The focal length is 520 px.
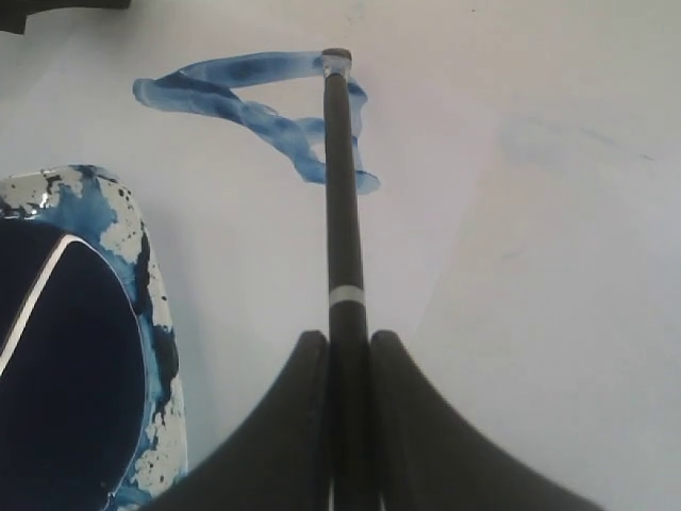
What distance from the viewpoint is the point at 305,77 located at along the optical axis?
37.3 cm

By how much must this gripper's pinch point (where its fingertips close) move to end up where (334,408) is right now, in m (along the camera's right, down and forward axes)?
(-0.003, 0.001, -0.015)

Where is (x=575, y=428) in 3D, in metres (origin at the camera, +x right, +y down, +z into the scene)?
(0.138, 0.114, 0.310)

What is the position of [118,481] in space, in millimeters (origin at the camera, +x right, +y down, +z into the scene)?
(-118, 133, 283)

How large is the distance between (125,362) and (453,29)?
31.8cm

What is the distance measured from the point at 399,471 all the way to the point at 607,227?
0.327 m

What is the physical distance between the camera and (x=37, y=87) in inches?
14.18

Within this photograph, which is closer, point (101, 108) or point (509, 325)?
point (509, 325)

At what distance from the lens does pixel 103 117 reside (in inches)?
14.02

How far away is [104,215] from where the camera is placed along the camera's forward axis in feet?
1.043

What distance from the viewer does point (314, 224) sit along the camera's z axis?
1.117 ft

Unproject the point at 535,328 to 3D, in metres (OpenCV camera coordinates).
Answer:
(0.121, 0.059, 0.326)

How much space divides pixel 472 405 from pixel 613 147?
0.667 ft

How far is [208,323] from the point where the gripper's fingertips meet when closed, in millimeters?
216

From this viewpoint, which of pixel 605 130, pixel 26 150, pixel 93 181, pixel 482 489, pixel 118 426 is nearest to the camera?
pixel 482 489

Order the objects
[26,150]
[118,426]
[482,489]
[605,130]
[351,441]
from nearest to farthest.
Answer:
1. [482,489]
2. [351,441]
3. [118,426]
4. [26,150]
5. [605,130]

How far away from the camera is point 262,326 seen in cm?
32.0

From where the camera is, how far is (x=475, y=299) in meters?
0.330

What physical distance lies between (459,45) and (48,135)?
0.292 meters

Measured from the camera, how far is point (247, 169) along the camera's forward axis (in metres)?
0.350

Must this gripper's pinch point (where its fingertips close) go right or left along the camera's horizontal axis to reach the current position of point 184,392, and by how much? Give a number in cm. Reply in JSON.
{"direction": "left", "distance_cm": 9.2}

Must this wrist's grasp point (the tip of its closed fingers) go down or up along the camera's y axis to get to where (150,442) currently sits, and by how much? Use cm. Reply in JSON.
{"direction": "down", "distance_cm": 8.0}

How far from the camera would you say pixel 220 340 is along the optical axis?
316 millimetres

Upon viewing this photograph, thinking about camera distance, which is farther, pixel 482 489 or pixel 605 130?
pixel 605 130

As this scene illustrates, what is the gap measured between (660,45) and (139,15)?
38.4 cm

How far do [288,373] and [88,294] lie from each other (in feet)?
0.840

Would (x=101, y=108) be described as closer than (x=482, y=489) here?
No
